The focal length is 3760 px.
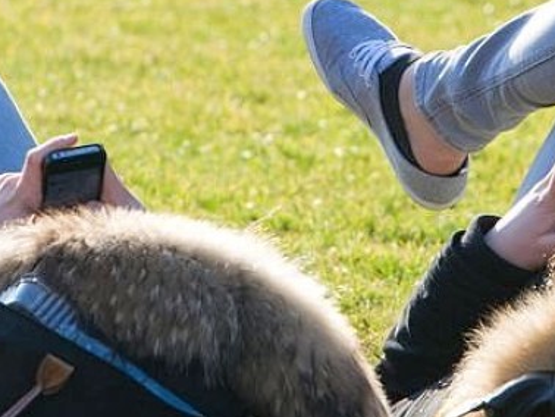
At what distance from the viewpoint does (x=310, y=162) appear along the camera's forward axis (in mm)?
15068

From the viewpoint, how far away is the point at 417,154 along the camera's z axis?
9821mm

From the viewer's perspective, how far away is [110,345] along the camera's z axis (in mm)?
6578

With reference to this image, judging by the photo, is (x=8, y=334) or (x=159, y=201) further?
(x=159, y=201)

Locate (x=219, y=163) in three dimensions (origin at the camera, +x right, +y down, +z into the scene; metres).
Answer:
(-0.23, -0.18, 14.88)

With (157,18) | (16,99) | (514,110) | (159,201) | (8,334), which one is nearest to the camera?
(8,334)

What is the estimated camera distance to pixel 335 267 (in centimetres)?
1205

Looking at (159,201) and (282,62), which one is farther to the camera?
(282,62)

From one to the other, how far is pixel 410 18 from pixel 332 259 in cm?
890

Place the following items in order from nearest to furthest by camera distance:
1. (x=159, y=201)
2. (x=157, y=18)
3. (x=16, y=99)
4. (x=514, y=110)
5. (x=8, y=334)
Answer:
(x=8, y=334)
(x=514, y=110)
(x=159, y=201)
(x=16, y=99)
(x=157, y=18)

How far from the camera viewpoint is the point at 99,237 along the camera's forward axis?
21.8ft

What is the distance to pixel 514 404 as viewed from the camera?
6.76 metres

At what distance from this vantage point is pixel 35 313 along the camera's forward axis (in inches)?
258

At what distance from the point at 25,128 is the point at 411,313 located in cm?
200

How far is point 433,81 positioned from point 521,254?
86.4 inches

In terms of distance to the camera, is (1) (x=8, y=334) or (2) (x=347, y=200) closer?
(1) (x=8, y=334)

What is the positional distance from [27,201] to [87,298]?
63 cm

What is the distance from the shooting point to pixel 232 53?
19.3m

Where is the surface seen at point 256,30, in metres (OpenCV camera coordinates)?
(-0.12, -0.97, 20.50)

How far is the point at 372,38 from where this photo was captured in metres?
10.4

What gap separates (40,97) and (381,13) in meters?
4.80

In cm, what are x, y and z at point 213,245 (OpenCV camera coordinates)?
(-11, 7, 670)

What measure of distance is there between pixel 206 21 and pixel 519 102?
11.7m
